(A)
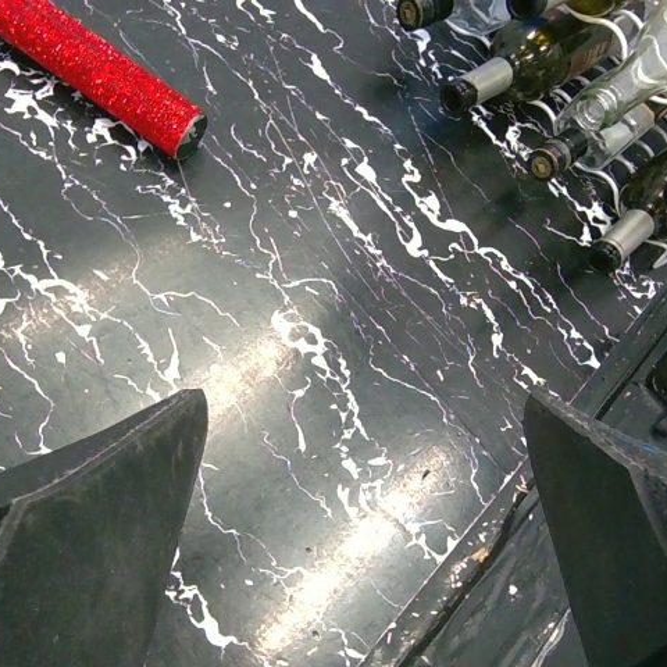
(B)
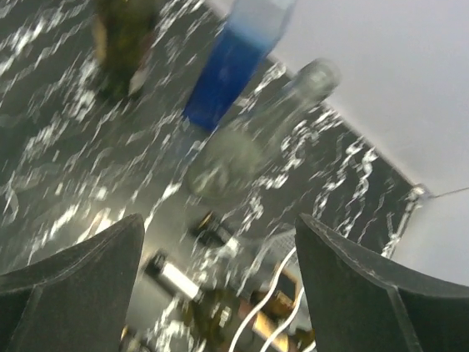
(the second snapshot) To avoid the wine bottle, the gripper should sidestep right.
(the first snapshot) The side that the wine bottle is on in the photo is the right.
